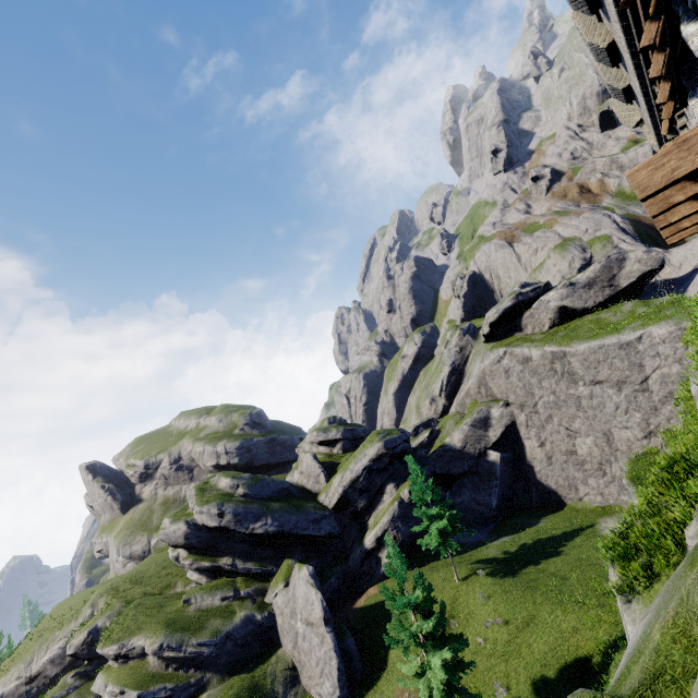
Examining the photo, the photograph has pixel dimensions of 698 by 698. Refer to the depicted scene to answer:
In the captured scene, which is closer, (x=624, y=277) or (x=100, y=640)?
(x=100, y=640)

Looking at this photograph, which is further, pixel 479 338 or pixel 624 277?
pixel 479 338

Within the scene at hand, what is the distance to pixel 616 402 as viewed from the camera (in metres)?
30.1

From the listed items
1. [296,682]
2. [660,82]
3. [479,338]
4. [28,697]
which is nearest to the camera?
[660,82]

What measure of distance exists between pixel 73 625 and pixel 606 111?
394ft

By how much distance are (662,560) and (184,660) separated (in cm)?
3474

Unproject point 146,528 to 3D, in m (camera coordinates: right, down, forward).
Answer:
(-32.43, 28.76, 55.94)

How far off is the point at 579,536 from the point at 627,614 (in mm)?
22379

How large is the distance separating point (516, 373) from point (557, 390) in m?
4.70

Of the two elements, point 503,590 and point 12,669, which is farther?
point 12,669

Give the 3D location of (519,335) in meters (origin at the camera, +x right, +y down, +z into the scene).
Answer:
(20.91, -1.67, 42.75)

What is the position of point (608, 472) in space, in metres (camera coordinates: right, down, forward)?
(24.24, 11.58, 32.66)

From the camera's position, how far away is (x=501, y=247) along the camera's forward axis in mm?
65625

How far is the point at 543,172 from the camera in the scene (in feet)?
241

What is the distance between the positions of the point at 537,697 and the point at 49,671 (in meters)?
47.6

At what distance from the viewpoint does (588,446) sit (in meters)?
33.9

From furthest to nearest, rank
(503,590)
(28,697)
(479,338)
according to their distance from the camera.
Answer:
1. (479,338)
2. (28,697)
3. (503,590)

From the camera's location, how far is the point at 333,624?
1147 inches

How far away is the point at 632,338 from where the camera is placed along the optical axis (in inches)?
1115

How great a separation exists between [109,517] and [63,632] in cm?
2688

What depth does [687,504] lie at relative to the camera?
1213 cm

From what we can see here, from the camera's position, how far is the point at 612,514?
32.0m

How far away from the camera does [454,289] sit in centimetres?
7206
